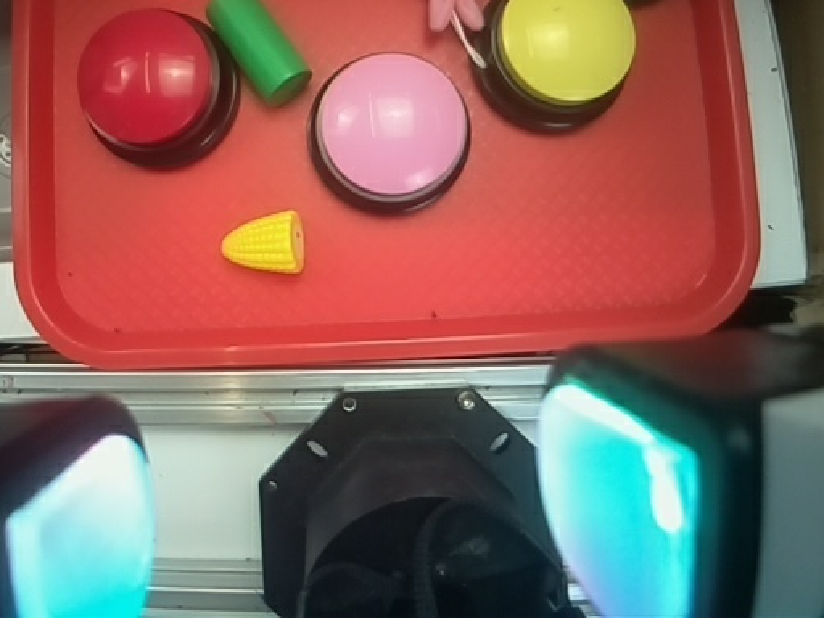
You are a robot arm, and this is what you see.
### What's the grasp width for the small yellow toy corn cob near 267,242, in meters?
0.027 m

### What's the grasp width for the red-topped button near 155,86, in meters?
0.079 m

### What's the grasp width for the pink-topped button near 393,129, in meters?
0.083 m

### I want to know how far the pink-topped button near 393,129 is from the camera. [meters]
0.269 m

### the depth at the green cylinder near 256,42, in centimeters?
27.1 cm

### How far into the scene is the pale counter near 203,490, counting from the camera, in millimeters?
288 mm

